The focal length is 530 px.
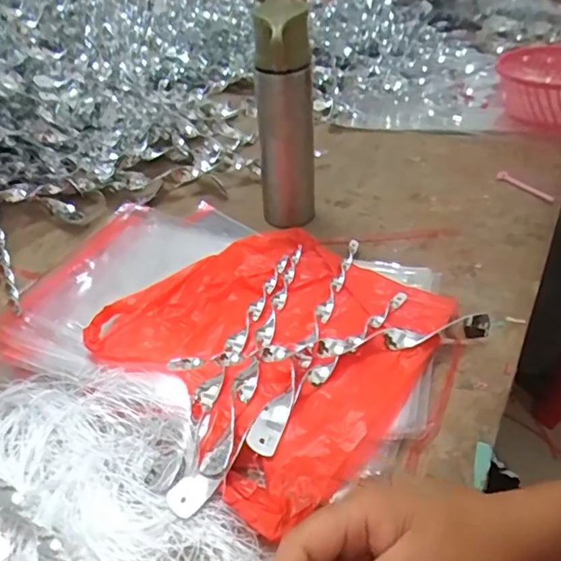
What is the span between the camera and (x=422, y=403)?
0.45 metres

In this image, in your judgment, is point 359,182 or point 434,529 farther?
point 359,182

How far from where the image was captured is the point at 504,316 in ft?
1.73

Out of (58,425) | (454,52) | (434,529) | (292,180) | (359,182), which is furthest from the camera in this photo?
(454,52)

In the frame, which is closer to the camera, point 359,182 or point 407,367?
point 407,367

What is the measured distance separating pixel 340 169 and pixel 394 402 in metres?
0.45

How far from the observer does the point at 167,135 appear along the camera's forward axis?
0.86 meters

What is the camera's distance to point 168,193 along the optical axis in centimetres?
79.3

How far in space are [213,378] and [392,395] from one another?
0.15 meters

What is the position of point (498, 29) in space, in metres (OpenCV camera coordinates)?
(0.482, -0.556, 1.200)

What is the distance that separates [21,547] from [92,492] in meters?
0.06

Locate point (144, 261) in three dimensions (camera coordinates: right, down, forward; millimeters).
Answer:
(-195, -28, 756)

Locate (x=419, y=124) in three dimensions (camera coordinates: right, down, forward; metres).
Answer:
(0.239, -0.269, 0.928)

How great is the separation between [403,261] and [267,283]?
15.8 centimetres

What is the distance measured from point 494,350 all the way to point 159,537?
332 mm

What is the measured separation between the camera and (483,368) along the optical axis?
482 mm

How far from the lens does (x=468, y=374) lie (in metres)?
0.48

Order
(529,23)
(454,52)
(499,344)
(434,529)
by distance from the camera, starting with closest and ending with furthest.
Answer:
(434,529), (499,344), (454,52), (529,23)

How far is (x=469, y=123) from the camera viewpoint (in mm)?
958

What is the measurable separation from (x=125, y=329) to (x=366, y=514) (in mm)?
333

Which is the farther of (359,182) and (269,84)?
(359,182)

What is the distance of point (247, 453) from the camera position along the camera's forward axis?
415 millimetres

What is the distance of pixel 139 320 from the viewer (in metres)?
0.54
